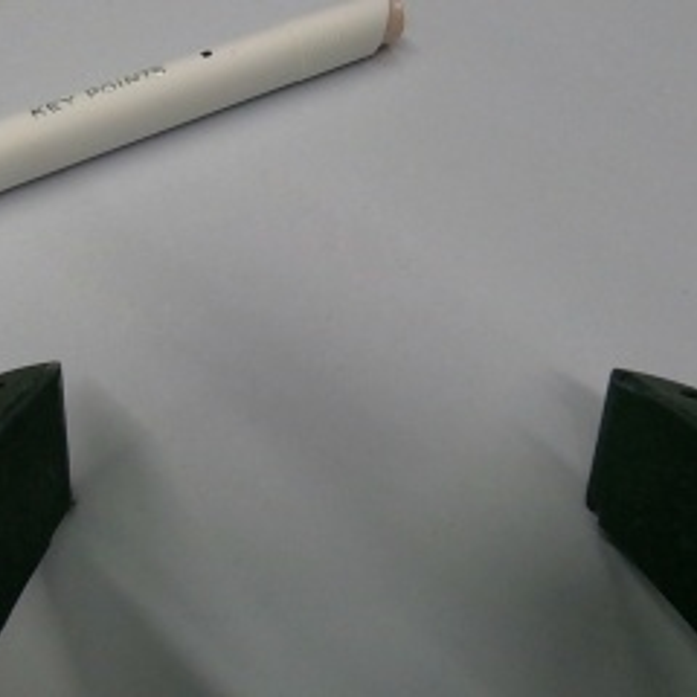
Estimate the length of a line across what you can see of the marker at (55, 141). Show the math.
True size ~ 1.2 cm
Edges: (43, 106), (64, 166)
Size in the image = sqrt((64 - 43)**2 + (166 - 106)**2) = 64 px
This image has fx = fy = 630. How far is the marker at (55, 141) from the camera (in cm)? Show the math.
Distance from the camera = focal length * true size / size in the image = 630 * 1.2 / 64 = 11.8 cm
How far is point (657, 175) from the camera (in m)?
0.134
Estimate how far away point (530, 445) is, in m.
0.106
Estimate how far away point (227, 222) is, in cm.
12.7
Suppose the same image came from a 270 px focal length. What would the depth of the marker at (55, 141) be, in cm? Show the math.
Distance from the camera = focal length * true size / size in the image = 270 * 1.2 / 64 = 5.1 cm
